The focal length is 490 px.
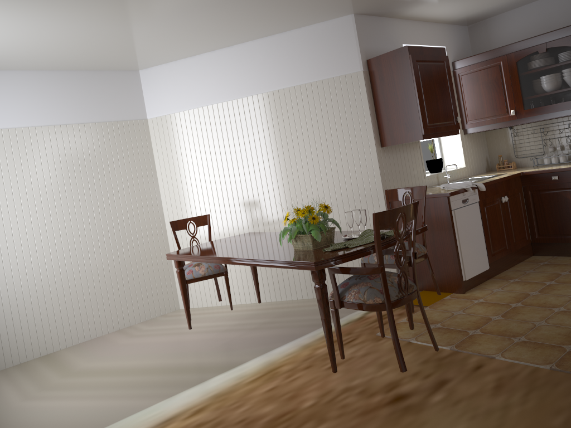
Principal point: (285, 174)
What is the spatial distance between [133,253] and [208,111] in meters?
1.56

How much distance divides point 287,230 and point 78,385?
1.94 meters

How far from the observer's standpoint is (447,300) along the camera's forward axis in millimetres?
3805

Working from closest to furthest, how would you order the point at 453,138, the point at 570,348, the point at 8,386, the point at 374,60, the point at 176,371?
the point at 570,348, the point at 176,371, the point at 8,386, the point at 374,60, the point at 453,138

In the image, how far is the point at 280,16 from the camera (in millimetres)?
4032

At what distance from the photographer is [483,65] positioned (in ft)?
16.1

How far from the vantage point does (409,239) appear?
3.06 metres

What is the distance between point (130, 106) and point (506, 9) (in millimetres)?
3921

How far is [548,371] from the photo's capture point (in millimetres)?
2445

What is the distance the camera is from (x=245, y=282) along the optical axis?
4.75 m

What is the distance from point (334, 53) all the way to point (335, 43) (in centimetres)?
9

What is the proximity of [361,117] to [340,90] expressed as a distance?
0.31 m

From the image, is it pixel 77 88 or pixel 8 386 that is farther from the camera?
pixel 77 88

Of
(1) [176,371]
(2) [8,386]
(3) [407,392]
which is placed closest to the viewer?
(3) [407,392]

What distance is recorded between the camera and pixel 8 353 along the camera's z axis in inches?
158

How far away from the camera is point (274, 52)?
4.53 meters

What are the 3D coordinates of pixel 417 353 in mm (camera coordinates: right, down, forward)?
(789, 1064, 2936)

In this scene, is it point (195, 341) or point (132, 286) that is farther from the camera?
point (132, 286)

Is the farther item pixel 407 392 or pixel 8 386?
pixel 8 386

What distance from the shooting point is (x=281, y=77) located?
4522 millimetres

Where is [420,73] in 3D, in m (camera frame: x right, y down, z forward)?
(1.11, -0.83, 4.04)

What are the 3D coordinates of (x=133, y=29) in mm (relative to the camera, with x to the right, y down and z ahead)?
(-1153, -1099, 3741)

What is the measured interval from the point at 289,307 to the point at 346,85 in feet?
6.65
